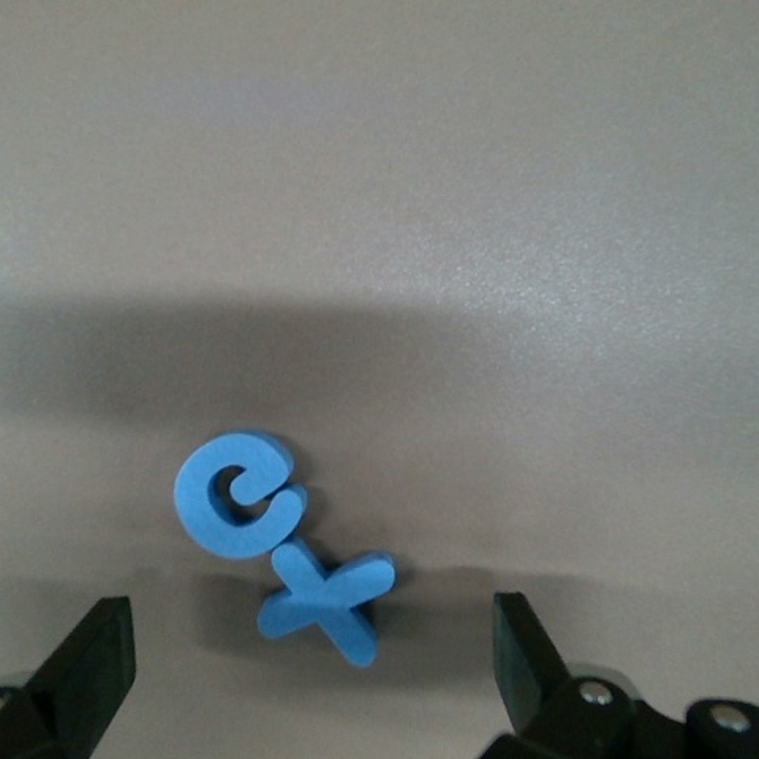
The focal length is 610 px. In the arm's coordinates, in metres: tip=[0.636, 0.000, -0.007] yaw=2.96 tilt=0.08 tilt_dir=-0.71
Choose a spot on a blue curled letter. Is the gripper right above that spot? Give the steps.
Blue curled letter: pixel (230, 536)
Spot straight below the gripper: (314, 604)
Gap right in the picture: about -0.019 m
Gap up in the picture: about 0.022 m
Picture right, in the arm's axes = (cos(yaw), sin(yaw)) = (cos(2.96), sin(2.96)) = (-0.984, 0.181)
Picture up, in the arm's axes = (-sin(yaw), cos(yaw)) = (-0.181, -0.984)
Move = gap right * picture right + gap up * picture up = -0.019 * (-0.984, 0.181) + 0.022 * (-0.181, -0.984) = (0.015, -0.025) m
Target = tip + move = (0.636, 0.000) + (0.015, -0.025) = (0.651, -0.025) m
Distance to move = sqrt(0.015^2 + (-0.025)^2) = 0.029 m
Lined up (within 0.02 m)? 0.029 >= 0.02, so no
